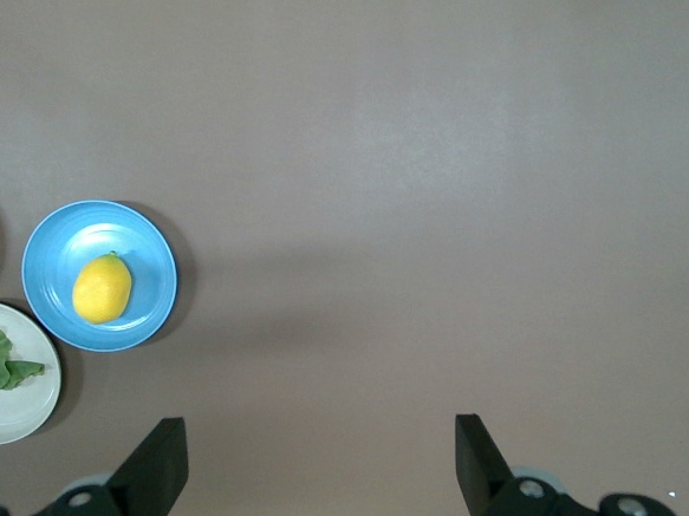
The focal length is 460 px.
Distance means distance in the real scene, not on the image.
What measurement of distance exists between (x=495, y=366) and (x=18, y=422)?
0.65 m

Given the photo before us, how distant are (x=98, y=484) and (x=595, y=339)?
2.105ft

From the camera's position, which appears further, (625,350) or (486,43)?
(625,350)

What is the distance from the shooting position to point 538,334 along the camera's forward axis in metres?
0.61

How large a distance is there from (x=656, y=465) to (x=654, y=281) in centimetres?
26.4

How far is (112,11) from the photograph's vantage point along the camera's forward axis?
571 millimetres

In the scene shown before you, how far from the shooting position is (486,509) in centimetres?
10.1

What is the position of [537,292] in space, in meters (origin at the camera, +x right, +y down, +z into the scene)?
(0.257, 0.046, 0.603)

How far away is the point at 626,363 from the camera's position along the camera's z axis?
61.3cm

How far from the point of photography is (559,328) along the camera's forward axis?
1.997 ft

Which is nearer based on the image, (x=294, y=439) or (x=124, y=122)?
(x=124, y=122)

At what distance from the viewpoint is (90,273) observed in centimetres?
55.4

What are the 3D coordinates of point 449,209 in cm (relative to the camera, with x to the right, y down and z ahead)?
(13.7, -6.3, 59.2)

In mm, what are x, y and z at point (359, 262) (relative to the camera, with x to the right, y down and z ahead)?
(20, 6, 603)

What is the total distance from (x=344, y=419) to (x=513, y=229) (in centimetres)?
34.3

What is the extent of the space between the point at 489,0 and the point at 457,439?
0.58m

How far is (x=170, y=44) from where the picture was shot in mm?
574

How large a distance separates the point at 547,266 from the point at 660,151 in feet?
0.67

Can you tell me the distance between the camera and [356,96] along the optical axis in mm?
578

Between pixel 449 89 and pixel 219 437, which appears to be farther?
pixel 219 437

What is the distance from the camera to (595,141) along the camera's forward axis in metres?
0.58
